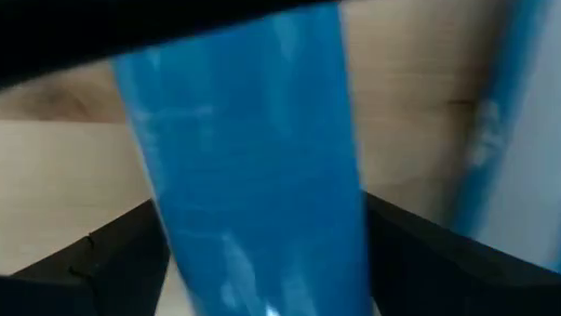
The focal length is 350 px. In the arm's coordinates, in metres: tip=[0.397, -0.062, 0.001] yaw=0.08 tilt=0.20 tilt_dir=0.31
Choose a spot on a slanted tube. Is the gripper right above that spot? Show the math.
Slanted tube: at (252, 188)
Spot straight below the gripper: (263, 209)
Gap right in the image ≈ -0.012 m
Gap up in the image ≈ 0.021 m
Image right, in the arm's axes = (cos(yaw), sin(yaw)) = (cos(0.08), sin(0.08)) = (0.997, 0.080)
Image up, in the arm's axes = (-sin(yaw), cos(yaw)) = (-0.080, 0.997)
Move = gap right × image right + gap up × image up = -0.012 × (0.997, 0.080) + 0.021 × (-0.080, 0.997) = (-0.014, 0.020) m
Goal = tip + move = (0.397, -0.062) + (-0.014, 0.020) = (0.383, -0.042) m
Distance to move = √((-0.014)² + 0.020²) = 0.024 m
Lined up (within 0.02 m)? 0.024 ≥ 0.02, so no
